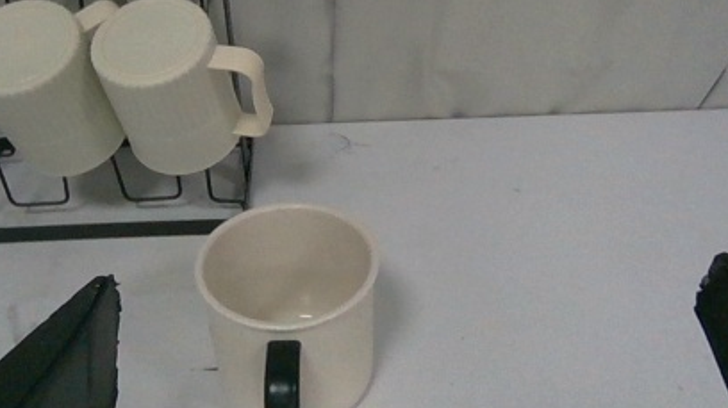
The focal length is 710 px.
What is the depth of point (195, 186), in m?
0.534
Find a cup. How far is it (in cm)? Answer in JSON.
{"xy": [288, 271], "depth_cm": 42.0}
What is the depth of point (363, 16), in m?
0.553
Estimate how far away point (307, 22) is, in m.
0.556
